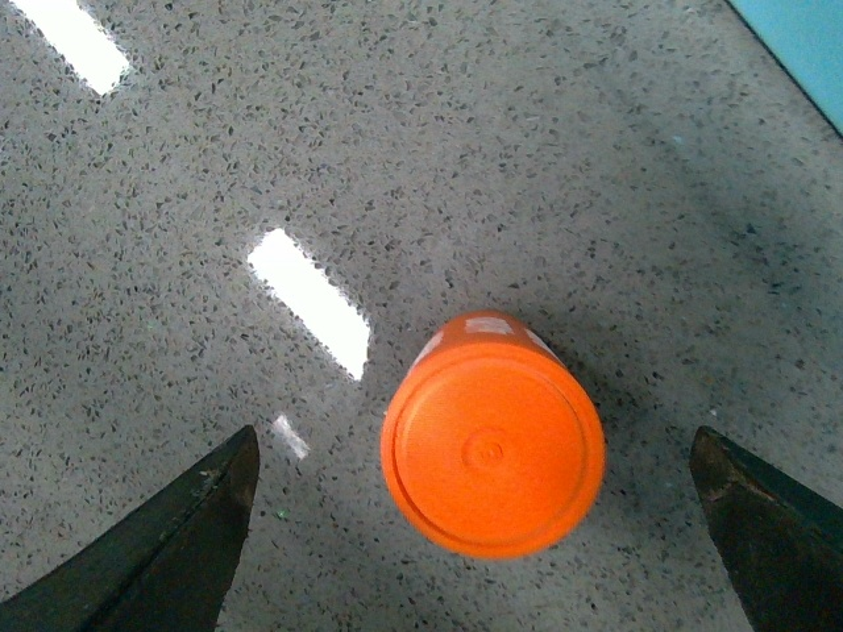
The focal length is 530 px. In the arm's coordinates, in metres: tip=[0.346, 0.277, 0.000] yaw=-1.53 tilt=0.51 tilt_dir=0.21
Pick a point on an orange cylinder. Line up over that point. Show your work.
Orange cylinder: at (493, 448)
Spot straight below the gripper: (463, 434)
Offset right in the image ≈ 0.006 m
Offset up in the image ≈ -0.002 m
Image right, in the arm's axes = (cos(yaw), sin(yaw)) = (cos(-1.53), sin(-1.53)) = (0.041, -0.999)
Image up, in the arm's axes = (-sin(yaw), cos(yaw)) = (0.999, 0.041)
Move = offset right * image right + offset up * image up = 0.006 * (0.041, -0.999) + (-0.002) * (0.999, 0.041) = (-0.002, -0.006) m
New position = tip + move = (0.346, 0.277) + (-0.002, -0.006) = (0.344, 0.271) m
Length of the move = sqrt((-0.002)^2 + (-0.006)^2) = 0.006 m
Lined up already (within 0.02 m)? 0.006 < 0.02, so yes
